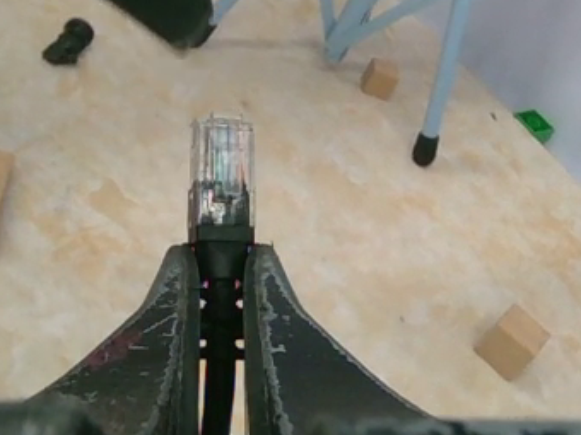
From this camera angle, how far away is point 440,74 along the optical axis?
586 millimetres

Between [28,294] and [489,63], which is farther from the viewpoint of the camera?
[489,63]

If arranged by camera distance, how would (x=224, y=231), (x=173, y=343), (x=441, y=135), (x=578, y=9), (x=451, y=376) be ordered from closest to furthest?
(x=173, y=343) → (x=224, y=231) → (x=451, y=376) → (x=441, y=135) → (x=578, y=9)

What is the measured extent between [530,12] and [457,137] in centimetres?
19.3

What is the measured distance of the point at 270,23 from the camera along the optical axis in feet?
2.290

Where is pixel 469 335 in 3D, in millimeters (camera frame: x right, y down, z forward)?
(118, 78, 508)

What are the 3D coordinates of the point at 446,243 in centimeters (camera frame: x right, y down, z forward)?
(11.7, 1.8, 56.9)

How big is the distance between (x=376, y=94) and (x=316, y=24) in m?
0.110

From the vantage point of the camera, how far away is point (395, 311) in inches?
19.51

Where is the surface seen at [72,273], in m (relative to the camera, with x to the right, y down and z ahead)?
(-0.123, 0.031, 0.412)

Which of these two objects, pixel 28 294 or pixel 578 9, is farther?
pixel 578 9

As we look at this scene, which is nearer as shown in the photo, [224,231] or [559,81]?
[224,231]

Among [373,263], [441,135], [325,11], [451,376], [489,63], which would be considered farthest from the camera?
[489,63]

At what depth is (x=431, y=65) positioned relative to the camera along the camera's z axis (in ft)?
2.525

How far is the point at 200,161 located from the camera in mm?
139

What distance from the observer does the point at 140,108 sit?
1.751 feet

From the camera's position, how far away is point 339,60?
65.5 centimetres

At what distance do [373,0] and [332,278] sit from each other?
269mm

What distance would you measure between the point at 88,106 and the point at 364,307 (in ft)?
0.775

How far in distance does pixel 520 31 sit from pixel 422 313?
0.412m

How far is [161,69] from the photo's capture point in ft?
1.895

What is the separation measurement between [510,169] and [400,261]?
207 mm

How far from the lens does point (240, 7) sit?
0.697 m
